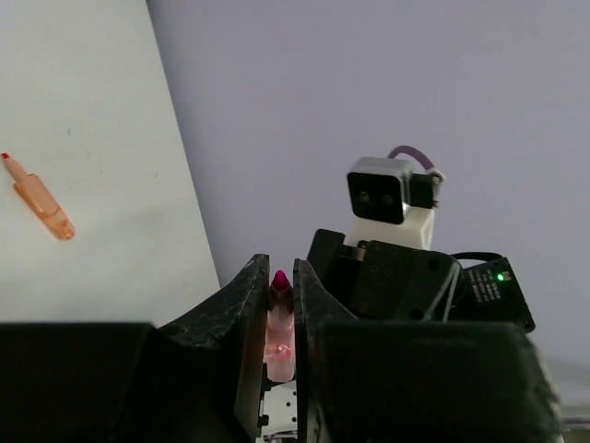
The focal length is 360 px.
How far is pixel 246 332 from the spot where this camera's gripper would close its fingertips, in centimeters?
6.4

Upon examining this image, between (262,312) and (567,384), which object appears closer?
(262,312)

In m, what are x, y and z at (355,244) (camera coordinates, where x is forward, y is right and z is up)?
(0.268, 0.045, -0.014)

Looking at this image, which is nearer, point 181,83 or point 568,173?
point 568,173

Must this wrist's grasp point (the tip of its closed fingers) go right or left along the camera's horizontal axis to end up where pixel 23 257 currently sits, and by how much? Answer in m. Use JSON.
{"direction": "left", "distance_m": 0.284}

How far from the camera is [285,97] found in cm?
73.4

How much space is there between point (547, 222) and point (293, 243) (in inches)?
19.24

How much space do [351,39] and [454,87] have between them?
0.695 ft

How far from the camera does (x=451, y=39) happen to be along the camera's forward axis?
648 mm

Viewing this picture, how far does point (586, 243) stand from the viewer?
0.655 m

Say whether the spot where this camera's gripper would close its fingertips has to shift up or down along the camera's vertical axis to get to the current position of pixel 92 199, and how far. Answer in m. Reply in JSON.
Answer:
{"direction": "up", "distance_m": 0.051}

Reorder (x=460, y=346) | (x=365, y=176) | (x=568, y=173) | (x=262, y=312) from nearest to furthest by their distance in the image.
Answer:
(x=460, y=346)
(x=262, y=312)
(x=365, y=176)
(x=568, y=173)

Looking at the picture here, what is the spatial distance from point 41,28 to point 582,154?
861mm

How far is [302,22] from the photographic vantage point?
2.298 feet

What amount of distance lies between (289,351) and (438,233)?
632 millimetres

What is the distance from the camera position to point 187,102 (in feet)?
2.558

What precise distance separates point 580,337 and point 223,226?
747 millimetres

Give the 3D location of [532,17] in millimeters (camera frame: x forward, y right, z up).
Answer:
(614, 407, 356)

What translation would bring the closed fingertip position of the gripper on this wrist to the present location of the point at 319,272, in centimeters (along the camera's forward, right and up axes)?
(9.4, 2.2, -1.5)

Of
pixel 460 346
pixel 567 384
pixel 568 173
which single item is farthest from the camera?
pixel 567 384

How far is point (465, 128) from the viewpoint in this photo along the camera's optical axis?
2.199 feet

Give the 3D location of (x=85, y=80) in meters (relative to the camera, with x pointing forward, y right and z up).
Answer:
(0.516, -0.302, 0.207)

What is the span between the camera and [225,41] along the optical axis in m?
0.740

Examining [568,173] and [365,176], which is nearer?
[365,176]

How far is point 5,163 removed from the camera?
14.98 inches

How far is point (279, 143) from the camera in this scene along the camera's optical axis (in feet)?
2.471

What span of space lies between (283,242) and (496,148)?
0.454 meters
